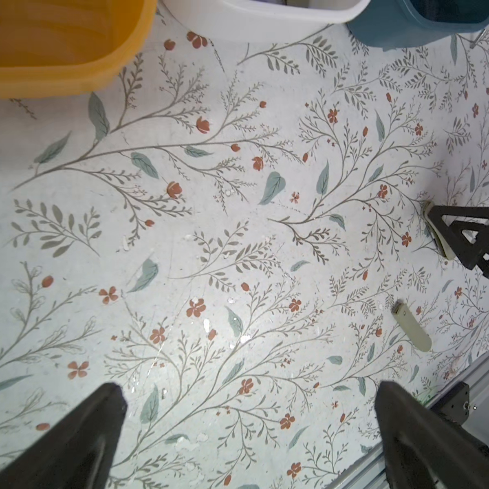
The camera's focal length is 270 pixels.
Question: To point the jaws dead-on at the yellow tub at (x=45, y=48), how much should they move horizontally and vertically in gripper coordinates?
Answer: left: 126 mm / up: 112 mm

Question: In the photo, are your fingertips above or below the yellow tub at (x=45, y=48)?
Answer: below

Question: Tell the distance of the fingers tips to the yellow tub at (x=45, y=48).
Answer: 215 mm

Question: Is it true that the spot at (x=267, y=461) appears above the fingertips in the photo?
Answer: no

